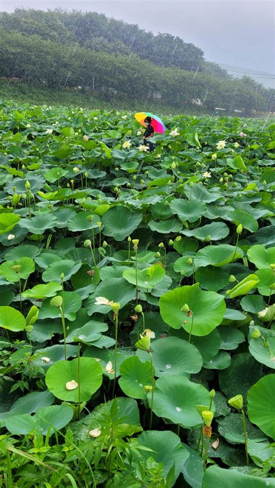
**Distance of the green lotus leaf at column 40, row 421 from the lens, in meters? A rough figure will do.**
2.9

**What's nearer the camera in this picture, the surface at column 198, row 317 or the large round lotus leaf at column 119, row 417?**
large round lotus leaf at column 119, row 417

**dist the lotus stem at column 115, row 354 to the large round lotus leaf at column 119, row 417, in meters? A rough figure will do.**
0.5

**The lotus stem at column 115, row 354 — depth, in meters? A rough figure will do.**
3.3

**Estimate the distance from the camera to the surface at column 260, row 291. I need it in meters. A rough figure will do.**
4.1

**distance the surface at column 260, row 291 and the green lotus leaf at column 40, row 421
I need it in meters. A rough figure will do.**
2.2

